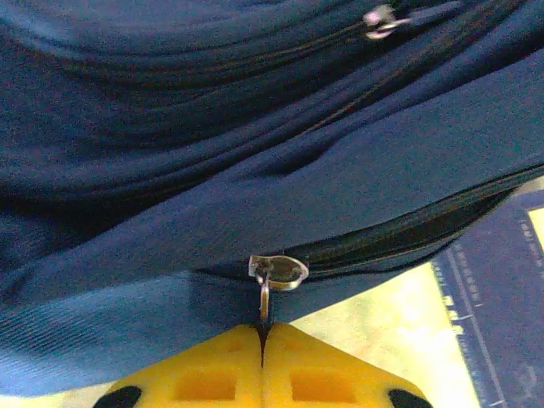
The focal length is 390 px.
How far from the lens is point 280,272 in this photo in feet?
0.287

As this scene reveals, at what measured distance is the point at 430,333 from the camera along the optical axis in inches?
9.41

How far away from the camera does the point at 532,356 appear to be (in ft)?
0.811

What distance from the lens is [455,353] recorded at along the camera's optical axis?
240 millimetres

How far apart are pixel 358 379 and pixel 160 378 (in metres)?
0.034

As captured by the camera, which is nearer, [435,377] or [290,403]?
[290,403]

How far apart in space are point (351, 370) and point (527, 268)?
0.821 feet

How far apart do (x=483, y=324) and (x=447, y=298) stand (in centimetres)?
2.6

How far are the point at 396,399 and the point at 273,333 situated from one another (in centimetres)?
2.9

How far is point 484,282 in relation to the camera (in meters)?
0.254

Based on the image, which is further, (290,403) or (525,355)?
(525,355)

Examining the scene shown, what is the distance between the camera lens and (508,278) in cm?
26.0

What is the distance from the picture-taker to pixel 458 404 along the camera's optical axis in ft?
0.757

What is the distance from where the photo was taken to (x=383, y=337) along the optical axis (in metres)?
0.228

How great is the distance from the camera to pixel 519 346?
24.7cm

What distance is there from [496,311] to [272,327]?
219 millimetres

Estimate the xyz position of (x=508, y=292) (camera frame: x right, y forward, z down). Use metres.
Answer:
(0.152, 0.257, 0.057)

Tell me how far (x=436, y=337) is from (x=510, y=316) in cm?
5.4

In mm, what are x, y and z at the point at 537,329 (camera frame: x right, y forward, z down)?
(168, 254, 80)

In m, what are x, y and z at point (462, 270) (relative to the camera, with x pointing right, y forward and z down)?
(0.120, 0.252, 0.042)
